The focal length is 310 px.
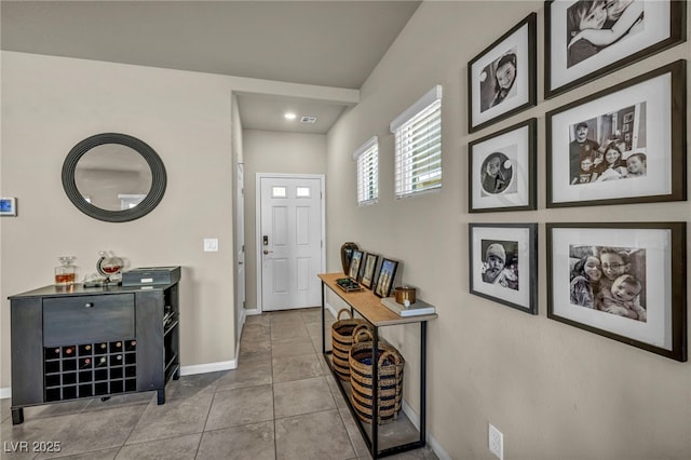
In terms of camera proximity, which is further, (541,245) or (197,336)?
(197,336)

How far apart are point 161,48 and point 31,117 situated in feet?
4.06

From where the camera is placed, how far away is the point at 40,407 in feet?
7.68

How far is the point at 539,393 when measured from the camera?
3.80 ft

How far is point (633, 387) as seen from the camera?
2.83 ft

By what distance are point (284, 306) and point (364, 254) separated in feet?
7.59

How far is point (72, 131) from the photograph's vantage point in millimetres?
2607

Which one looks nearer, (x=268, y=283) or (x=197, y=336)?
(x=197, y=336)

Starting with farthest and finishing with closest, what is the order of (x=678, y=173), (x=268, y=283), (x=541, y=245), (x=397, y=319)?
(x=268, y=283) > (x=397, y=319) > (x=541, y=245) > (x=678, y=173)

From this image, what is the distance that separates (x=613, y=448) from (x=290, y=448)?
5.38 ft

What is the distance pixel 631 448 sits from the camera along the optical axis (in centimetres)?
87

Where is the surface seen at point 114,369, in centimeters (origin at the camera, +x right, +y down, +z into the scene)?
(-170, 103, 228)

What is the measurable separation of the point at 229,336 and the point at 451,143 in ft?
8.51

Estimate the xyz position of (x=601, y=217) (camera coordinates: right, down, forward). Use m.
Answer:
(0.77, -0.04, 0.93)

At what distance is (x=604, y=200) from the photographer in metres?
0.91

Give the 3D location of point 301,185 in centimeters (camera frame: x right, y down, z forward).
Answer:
(-67, -69, 475)

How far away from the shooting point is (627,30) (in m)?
0.85

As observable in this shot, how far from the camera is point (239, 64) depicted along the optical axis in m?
2.71

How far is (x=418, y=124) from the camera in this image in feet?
6.82

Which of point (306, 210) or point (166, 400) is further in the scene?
point (306, 210)

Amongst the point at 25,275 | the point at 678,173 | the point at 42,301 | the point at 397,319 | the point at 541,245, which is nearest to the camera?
the point at 678,173

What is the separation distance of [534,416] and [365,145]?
240 centimetres

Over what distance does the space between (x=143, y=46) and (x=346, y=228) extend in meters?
2.52
